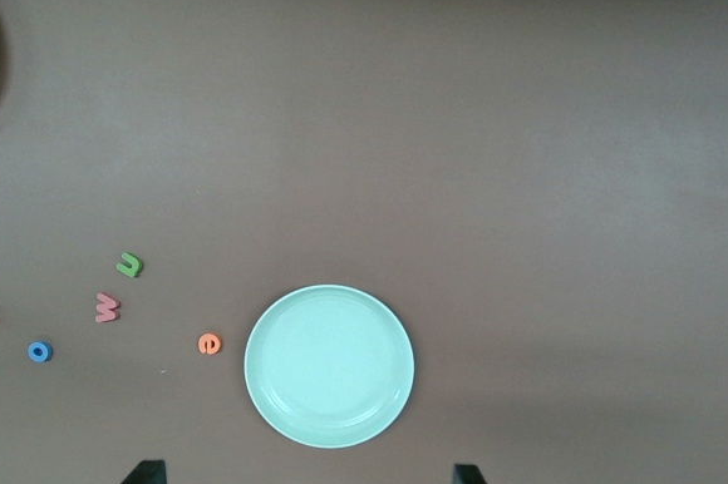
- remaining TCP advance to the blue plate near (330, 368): 0.419 meters.
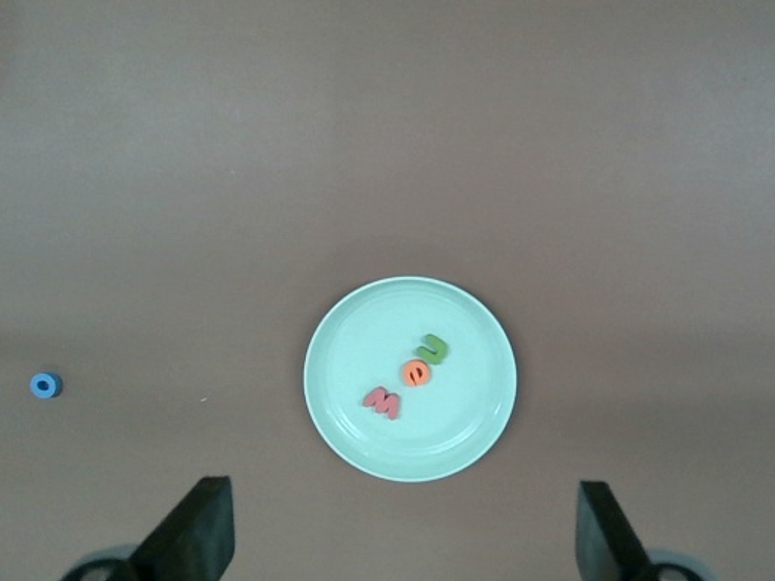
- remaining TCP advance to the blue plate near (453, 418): 0.397 meters.
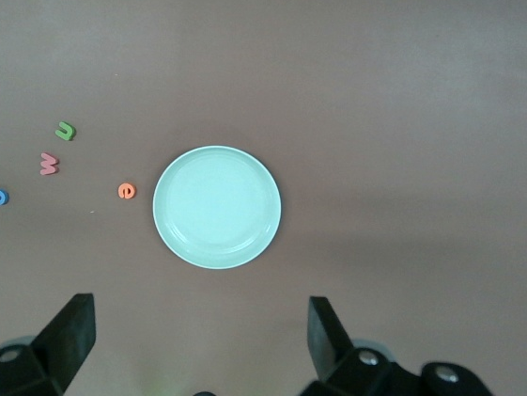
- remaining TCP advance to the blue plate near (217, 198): 0.416 meters.
